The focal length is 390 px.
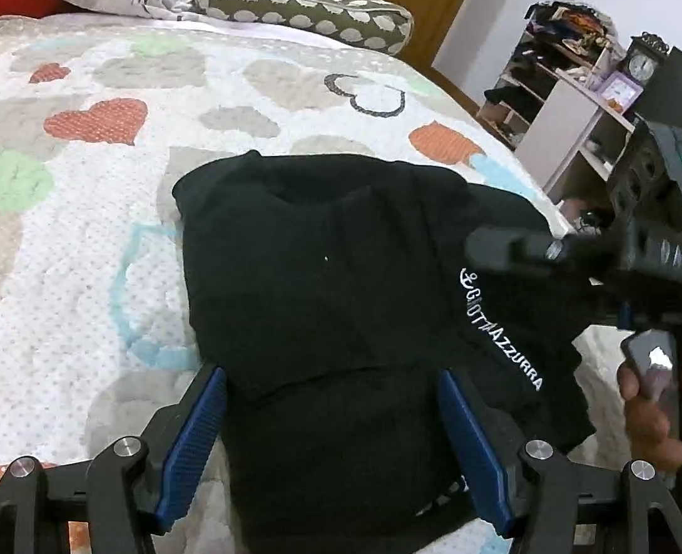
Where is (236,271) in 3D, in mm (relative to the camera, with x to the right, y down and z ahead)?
(-42, -2, 150)

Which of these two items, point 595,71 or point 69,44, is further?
point 595,71

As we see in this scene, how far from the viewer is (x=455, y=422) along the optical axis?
101mm

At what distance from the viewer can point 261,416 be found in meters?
0.118

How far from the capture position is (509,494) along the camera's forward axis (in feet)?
0.213

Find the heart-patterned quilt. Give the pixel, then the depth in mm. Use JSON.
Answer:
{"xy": [24, 221], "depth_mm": 163}

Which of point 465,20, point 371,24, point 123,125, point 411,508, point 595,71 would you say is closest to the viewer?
point 411,508

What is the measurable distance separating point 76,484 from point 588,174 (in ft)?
6.061

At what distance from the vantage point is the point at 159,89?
30.6 cm

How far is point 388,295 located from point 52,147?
25.4 cm

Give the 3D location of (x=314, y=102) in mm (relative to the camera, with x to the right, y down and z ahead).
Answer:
(-28, -187, 383)

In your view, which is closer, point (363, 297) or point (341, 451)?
point (341, 451)

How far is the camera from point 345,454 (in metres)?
0.111

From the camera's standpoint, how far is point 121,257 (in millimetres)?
175

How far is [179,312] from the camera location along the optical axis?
16.8 cm

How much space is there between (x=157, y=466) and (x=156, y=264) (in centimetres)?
13.3

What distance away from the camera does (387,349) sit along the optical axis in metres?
0.138

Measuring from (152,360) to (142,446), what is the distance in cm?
8.3

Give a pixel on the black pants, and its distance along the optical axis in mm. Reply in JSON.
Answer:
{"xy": [349, 322], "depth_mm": 142}
